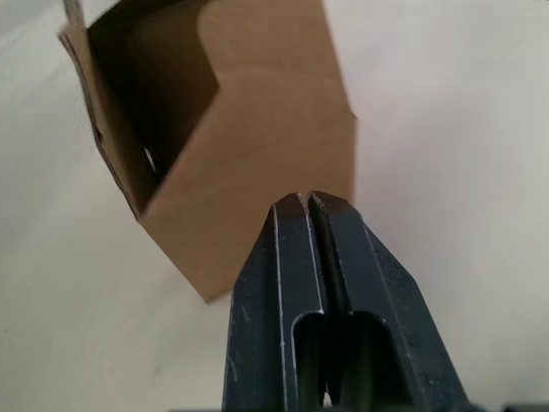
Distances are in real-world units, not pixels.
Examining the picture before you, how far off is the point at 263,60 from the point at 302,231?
0.144 ft

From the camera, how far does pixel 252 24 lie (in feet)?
0.289

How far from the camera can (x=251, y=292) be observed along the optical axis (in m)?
0.064

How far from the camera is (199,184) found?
4.10 inches

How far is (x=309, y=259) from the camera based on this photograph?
6.8cm

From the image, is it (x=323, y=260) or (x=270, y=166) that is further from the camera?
(x=270, y=166)

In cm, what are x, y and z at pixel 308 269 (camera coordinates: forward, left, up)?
(6.6, -0.6, -1.0)

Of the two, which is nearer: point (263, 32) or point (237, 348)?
point (237, 348)

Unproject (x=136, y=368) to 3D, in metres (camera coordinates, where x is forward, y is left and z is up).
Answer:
(0.147, 0.051, -0.060)

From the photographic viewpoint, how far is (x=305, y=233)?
73 mm

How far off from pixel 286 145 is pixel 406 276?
0.164ft

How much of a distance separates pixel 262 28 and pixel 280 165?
1.39 inches

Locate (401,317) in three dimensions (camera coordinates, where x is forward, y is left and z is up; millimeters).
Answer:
(61, -19, -17)

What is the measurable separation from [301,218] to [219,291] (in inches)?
3.15

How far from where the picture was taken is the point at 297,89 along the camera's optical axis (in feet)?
0.323

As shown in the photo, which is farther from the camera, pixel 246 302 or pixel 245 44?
pixel 245 44

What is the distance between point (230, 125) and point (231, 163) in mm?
11

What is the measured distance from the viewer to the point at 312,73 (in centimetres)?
9.8

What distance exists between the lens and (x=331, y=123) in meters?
0.106

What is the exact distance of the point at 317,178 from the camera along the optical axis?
11.2cm

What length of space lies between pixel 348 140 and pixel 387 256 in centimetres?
4.8
